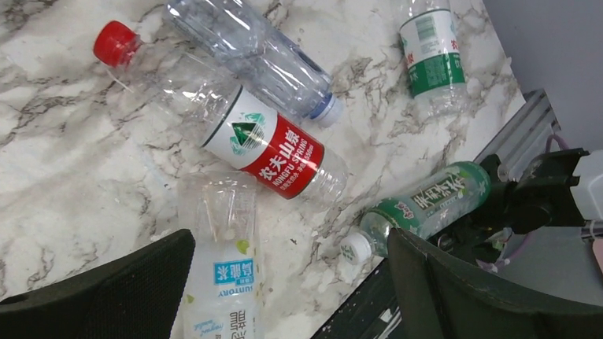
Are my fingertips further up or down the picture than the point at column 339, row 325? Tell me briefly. The fingertips are further up in the picture.
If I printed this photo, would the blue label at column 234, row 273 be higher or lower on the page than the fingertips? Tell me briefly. The blue label at column 234, row 273 is lower in the photo.
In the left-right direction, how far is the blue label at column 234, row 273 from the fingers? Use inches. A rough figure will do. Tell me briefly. Roughly 2 inches left.
